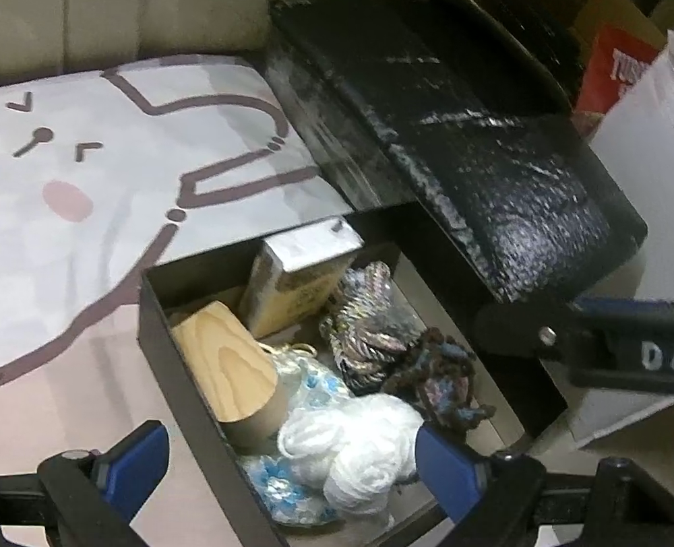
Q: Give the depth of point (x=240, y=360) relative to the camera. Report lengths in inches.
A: 9.5 inches
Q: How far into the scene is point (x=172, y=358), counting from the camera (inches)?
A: 9.0 inches
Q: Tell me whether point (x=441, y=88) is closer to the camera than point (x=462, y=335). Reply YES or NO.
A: NO
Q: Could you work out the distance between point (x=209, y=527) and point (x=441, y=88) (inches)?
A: 14.8 inches
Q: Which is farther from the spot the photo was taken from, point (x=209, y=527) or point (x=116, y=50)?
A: Point (x=116, y=50)
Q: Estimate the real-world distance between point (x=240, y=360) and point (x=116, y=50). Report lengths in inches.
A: 13.4 inches
